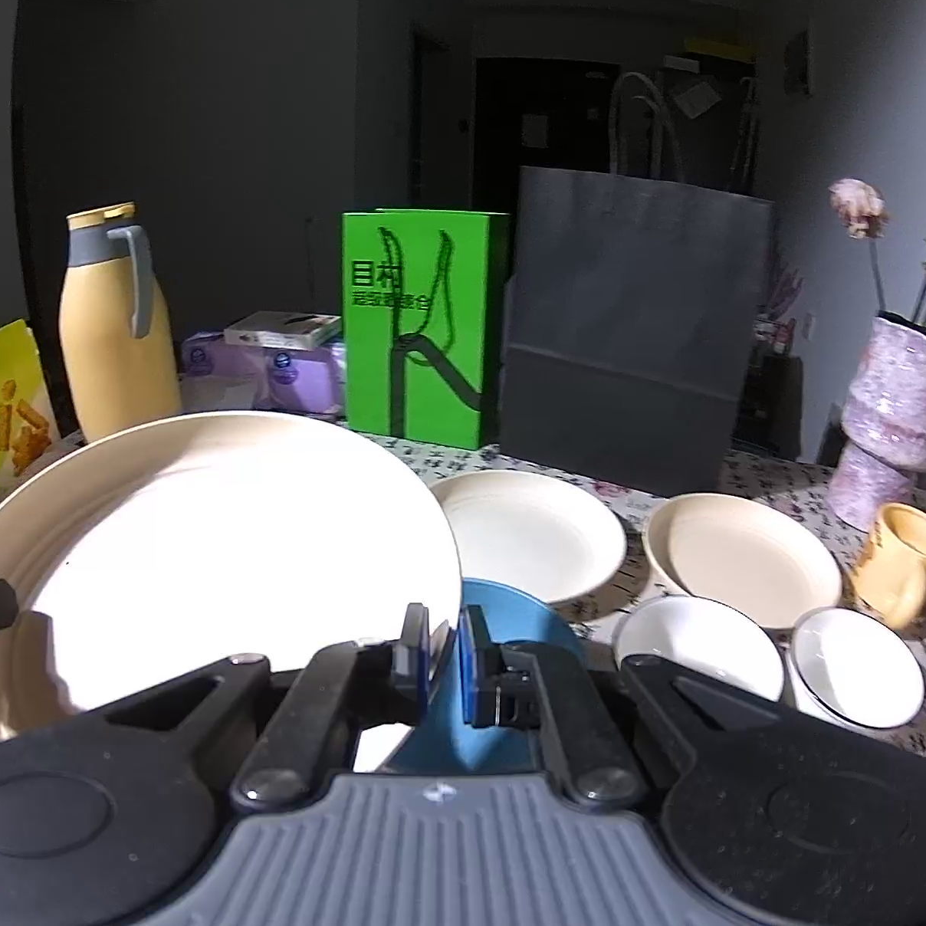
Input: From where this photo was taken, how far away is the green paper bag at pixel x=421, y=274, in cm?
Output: 62.4
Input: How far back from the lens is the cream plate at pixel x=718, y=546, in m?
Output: 0.535
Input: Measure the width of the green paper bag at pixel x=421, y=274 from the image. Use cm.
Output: 19.4
